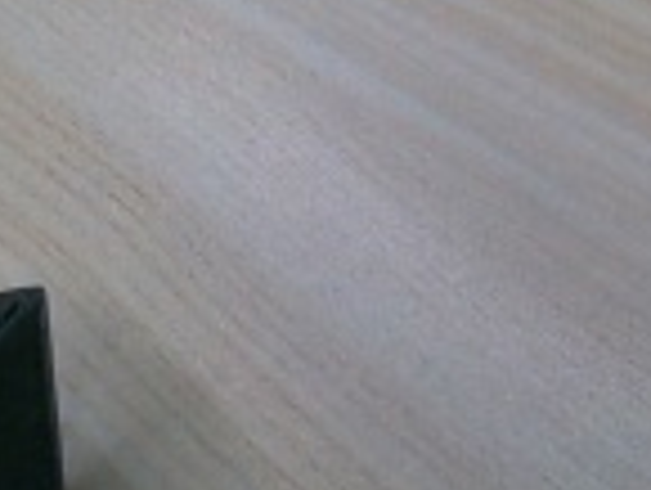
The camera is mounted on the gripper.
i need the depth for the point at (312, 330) Approx. 0.106 m
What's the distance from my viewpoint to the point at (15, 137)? Approx. 0.122 m
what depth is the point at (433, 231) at Approx. 0.111 m
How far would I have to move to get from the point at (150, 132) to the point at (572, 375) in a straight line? Approx. 0.058 m
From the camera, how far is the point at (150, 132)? Approx. 0.120 m
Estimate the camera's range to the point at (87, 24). Approx. 0.129 m
